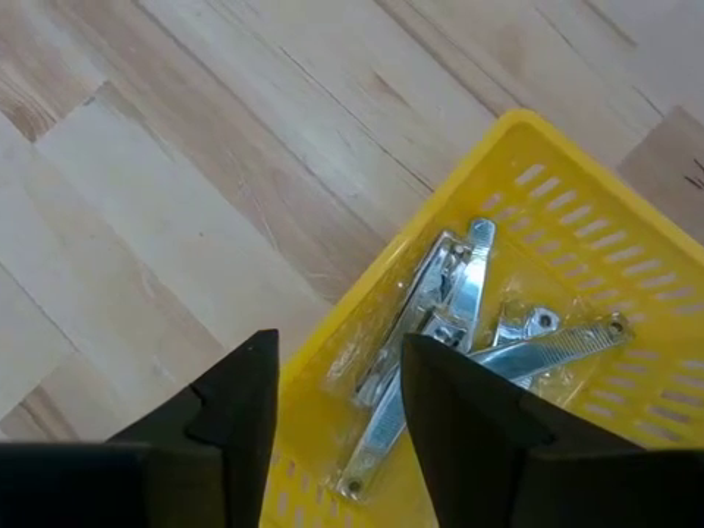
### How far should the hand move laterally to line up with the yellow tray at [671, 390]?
right: 12.0 cm

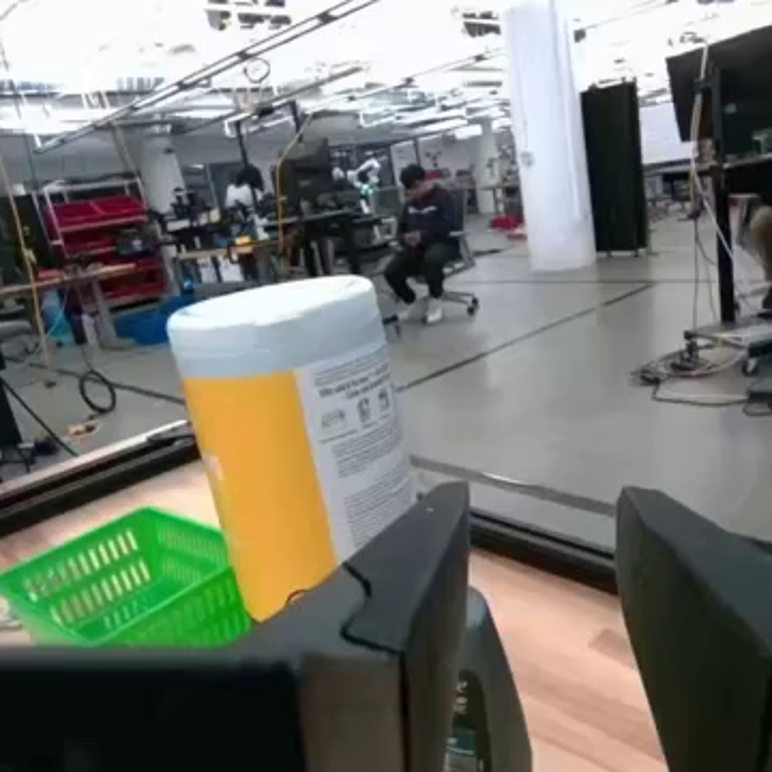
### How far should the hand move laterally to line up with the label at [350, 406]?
left: 7.3 cm

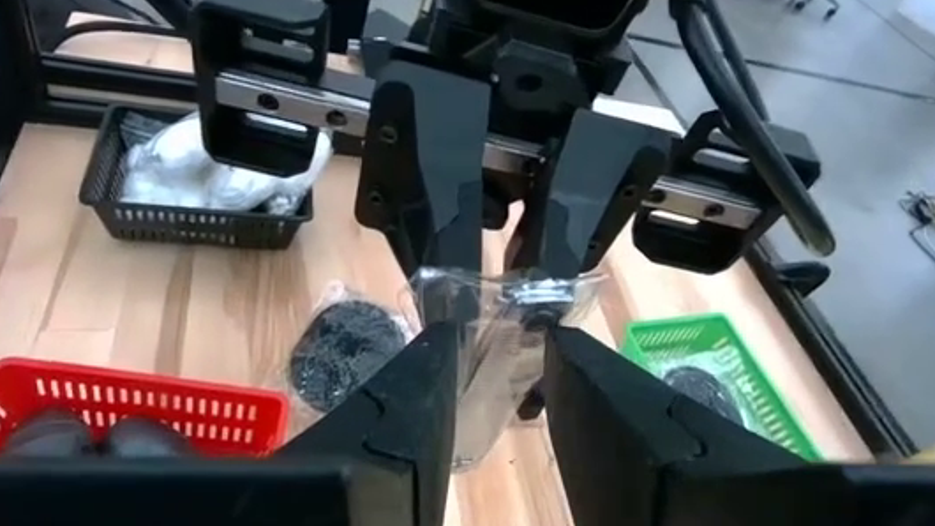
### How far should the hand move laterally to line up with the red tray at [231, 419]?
left: 13.8 cm

